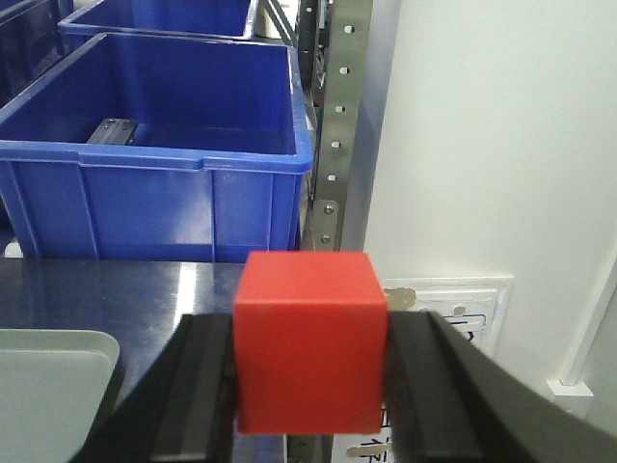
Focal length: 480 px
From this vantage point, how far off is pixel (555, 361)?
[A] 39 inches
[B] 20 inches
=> [A] 39 inches
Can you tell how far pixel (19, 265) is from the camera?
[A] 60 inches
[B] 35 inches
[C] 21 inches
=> [C] 21 inches
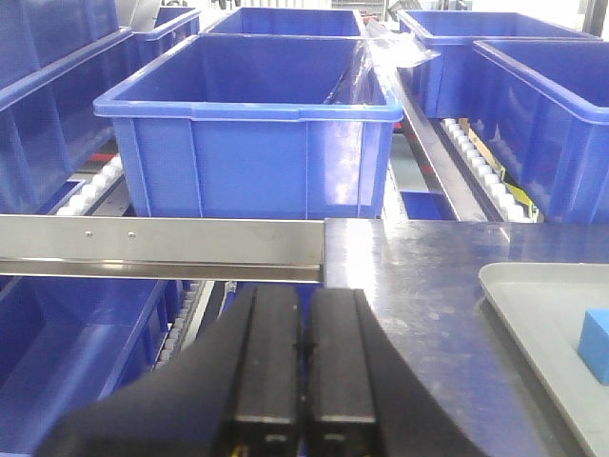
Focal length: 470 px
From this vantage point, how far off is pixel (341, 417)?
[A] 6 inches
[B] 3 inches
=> [B] 3 inches
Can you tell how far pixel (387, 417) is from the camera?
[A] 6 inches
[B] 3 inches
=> [B] 3 inches
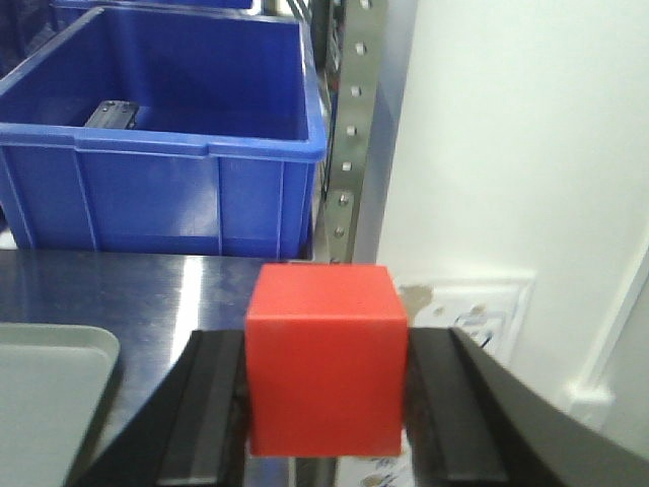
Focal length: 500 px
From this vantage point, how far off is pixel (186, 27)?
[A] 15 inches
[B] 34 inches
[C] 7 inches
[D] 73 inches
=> [B] 34 inches
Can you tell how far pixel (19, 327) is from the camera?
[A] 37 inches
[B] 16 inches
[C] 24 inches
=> [B] 16 inches
